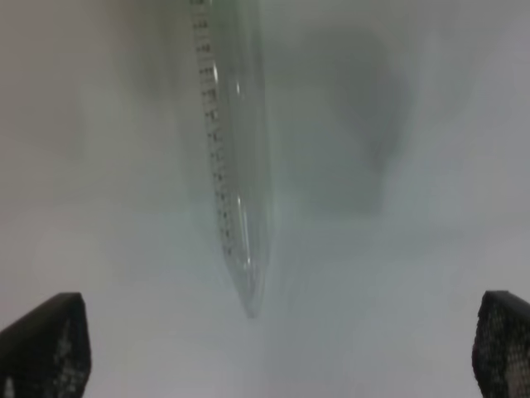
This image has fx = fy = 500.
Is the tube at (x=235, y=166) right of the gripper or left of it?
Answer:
left
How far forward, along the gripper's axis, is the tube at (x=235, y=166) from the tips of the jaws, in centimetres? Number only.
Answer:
5.9
